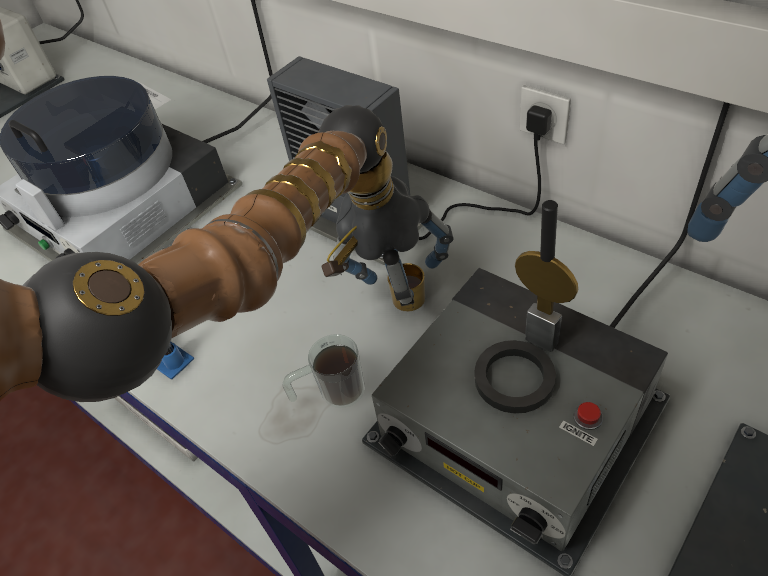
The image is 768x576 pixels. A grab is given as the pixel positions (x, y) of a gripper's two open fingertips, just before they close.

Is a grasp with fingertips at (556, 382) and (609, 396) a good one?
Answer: No

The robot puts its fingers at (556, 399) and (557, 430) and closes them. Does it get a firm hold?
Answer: No

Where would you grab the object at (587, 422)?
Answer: [[566, 412], [608, 423]]

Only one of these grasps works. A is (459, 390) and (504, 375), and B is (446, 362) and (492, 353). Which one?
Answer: A

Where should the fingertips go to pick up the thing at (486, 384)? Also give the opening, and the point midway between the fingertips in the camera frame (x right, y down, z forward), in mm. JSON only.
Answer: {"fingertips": [[466, 373], [496, 376]], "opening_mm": 38, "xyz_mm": [124, 111, 840]}

